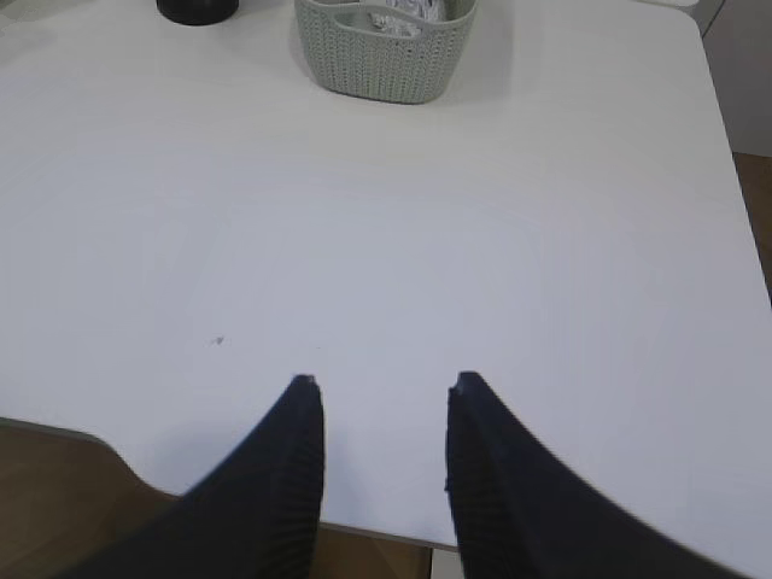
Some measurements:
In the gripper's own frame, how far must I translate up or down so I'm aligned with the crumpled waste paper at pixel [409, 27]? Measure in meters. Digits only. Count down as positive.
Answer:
-0.052
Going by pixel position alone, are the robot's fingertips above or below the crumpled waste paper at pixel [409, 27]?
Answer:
below
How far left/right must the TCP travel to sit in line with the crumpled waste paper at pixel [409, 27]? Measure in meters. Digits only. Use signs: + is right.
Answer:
0.028
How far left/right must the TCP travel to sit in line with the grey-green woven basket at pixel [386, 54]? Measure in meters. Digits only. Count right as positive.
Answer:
0.011
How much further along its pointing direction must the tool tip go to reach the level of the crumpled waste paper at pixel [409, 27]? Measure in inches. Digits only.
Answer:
15.4
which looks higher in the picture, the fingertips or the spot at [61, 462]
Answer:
the fingertips
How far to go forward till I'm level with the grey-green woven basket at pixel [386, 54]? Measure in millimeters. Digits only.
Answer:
405
